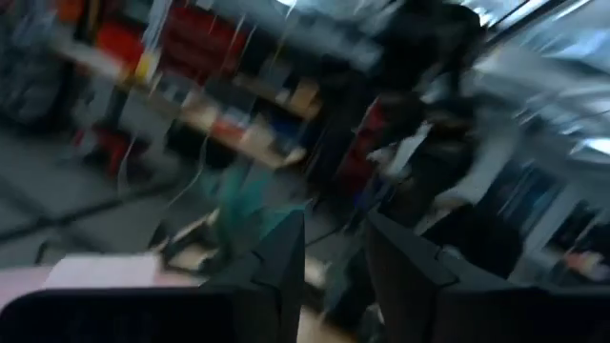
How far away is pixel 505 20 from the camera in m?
2.27

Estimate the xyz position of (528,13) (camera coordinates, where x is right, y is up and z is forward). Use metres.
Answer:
(1.494, 1.082, 2.057)

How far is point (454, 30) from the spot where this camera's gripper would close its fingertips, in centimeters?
34.6

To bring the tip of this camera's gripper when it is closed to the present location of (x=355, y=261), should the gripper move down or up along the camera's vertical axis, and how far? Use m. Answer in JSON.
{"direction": "down", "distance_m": 0.155}

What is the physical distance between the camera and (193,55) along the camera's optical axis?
439.7cm

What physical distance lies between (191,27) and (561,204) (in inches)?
234.64

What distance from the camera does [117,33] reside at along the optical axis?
231.8 cm

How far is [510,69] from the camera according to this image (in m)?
3.73

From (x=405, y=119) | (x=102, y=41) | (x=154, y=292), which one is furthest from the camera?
(x=102, y=41)

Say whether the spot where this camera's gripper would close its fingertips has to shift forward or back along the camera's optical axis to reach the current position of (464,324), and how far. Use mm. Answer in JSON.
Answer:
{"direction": "back", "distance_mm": 59}

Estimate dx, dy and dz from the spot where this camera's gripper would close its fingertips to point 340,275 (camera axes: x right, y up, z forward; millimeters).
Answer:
(62, -197, 546)

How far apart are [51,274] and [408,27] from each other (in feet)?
1.21

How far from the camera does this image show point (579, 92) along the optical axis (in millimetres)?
3510

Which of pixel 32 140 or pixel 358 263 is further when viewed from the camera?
pixel 32 140

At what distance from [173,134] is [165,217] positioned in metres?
0.69

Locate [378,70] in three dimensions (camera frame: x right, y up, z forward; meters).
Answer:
(0.079, 0.114, 0.338)

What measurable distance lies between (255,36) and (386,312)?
4.85m

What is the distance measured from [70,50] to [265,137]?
58.12 inches

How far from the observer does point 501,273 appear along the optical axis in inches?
79.14

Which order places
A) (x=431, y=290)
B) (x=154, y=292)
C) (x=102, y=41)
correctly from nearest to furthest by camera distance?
(x=154, y=292)
(x=431, y=290)
(x=102, y=41)

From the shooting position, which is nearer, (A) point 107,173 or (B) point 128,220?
(B) point 128,220

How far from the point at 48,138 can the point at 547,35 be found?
4670 mm

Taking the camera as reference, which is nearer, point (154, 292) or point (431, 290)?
point (154, 292)

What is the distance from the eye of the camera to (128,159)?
2.36 metres

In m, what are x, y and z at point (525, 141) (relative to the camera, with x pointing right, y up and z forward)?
(3.191, 0.480, 4.459)

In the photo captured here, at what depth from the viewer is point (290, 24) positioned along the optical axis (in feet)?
14.51

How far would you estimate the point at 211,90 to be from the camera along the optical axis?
8.826 ft
